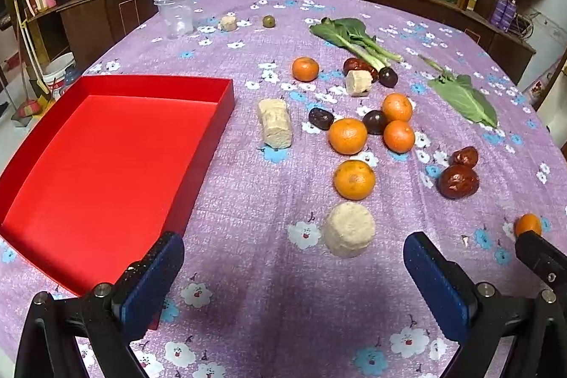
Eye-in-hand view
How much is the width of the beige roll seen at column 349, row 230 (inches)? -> Around 1.5 in
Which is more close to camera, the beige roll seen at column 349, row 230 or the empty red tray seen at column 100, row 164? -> The beige roll
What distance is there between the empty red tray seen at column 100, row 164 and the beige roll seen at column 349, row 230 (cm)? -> Around 23.6 cm
